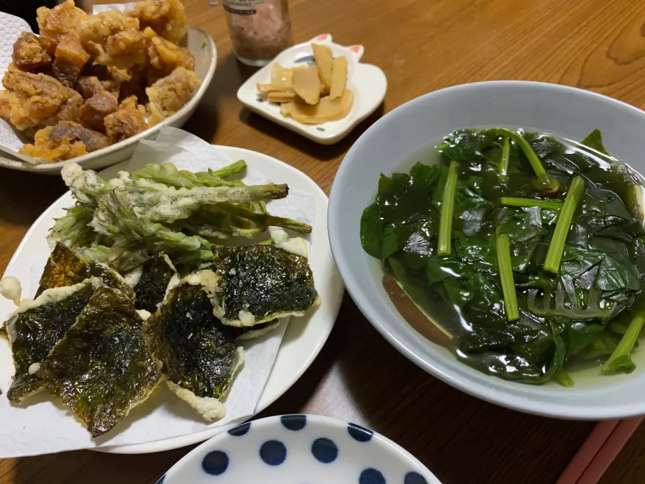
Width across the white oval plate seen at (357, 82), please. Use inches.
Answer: Best guess: 4.3 in.
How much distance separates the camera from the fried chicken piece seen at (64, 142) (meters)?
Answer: 0.359 m from the camera.
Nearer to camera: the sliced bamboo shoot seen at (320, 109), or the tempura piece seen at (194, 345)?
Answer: The tempura piece, it seems.
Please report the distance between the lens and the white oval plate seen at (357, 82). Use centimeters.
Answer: Around 42.3 cm.
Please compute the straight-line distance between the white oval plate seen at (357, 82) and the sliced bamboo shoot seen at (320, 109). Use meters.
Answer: Estimated: 0.042 m.
